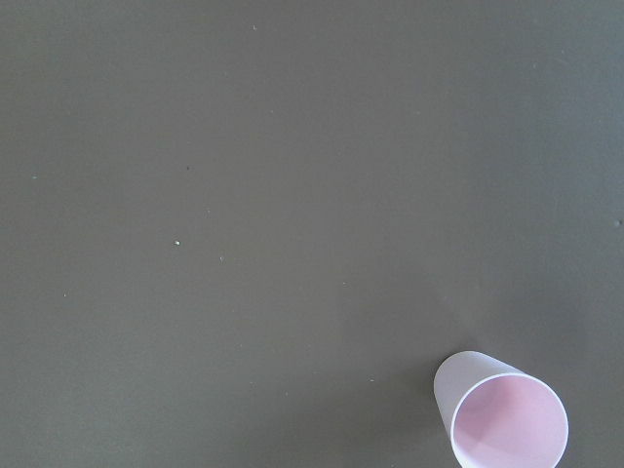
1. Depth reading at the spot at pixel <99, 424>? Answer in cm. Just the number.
37
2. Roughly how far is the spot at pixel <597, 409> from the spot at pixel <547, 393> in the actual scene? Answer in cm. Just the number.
11
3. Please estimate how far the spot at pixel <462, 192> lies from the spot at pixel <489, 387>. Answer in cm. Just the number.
16
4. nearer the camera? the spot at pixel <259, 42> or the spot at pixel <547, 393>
spot at pixel <547, 393>
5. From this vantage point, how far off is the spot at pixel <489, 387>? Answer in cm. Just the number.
37
